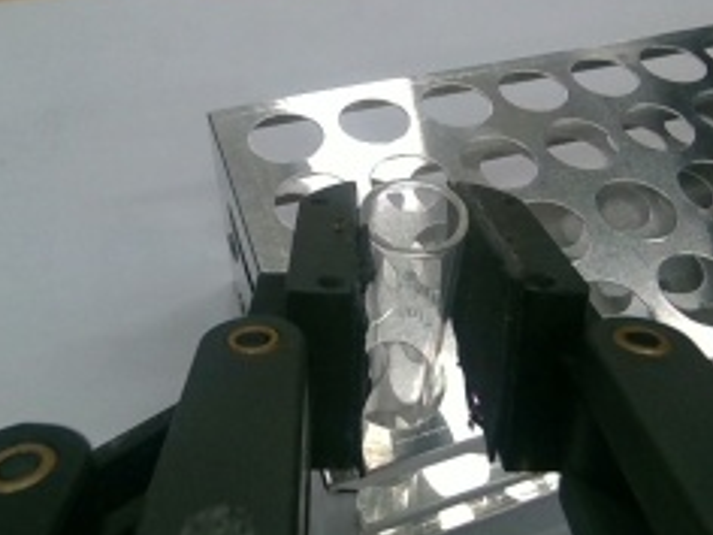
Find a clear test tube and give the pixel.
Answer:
(409, 288)

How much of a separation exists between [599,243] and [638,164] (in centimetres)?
3.0

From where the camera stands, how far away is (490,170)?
0.158 m

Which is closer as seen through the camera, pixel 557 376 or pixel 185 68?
pixel 557 376

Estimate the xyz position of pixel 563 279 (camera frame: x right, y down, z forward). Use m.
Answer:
(0.025, 0.001, 0.081)

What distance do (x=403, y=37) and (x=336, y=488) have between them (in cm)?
27.2

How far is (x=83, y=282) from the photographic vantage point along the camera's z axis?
224 millimetres

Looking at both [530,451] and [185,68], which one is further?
[185,68]

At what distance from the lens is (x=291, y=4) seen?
340 mm

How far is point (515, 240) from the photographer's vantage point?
0.298ft

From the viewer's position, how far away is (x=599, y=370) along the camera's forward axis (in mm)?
73

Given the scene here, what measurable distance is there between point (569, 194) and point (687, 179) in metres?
0.031

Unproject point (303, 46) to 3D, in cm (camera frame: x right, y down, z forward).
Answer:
(-2.6, -10.8, 31.6)

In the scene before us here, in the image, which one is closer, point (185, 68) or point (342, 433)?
point (342, 433)

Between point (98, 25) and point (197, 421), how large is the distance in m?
0.316

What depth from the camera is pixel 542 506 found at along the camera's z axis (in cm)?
18.3

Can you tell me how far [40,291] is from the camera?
22.0 centimetres

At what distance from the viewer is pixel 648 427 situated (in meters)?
0.062
